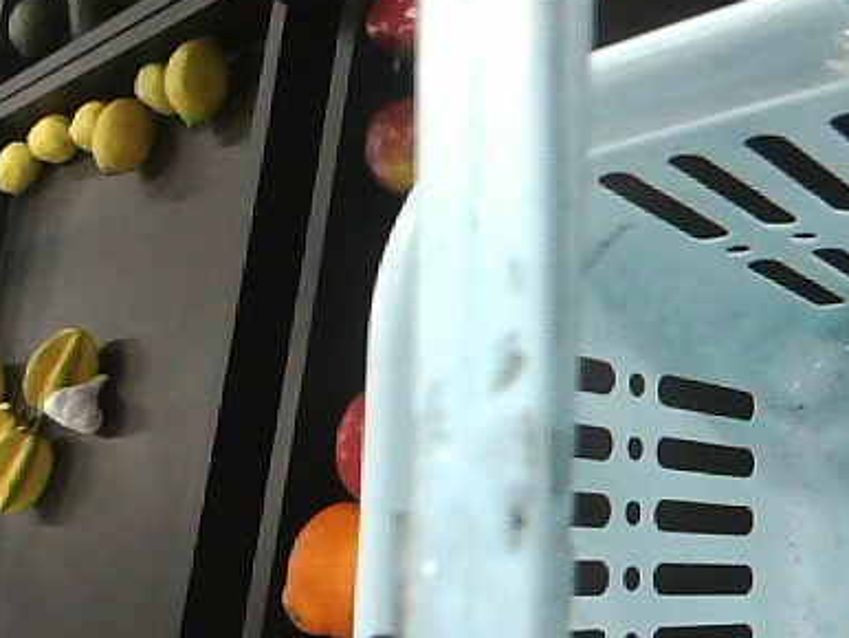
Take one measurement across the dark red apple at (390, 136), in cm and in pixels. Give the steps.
True size ≈ 6.5 cm
Endpoints: (390, 102), (390, 190)
Size in the image = 190 − 102 = 88 px
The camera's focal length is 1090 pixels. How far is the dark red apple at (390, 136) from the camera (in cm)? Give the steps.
Distance = focal length × true size / size in the image = 1090 × 6.5 / 88 = 80.5 cm
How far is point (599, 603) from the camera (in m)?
0.282
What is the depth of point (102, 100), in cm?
127.3
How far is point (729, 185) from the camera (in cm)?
22.9
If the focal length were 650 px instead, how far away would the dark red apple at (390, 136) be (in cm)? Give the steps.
Distance = focal length × true size / size in the image = 650 × 6.5 / 88 = 48.0 cm
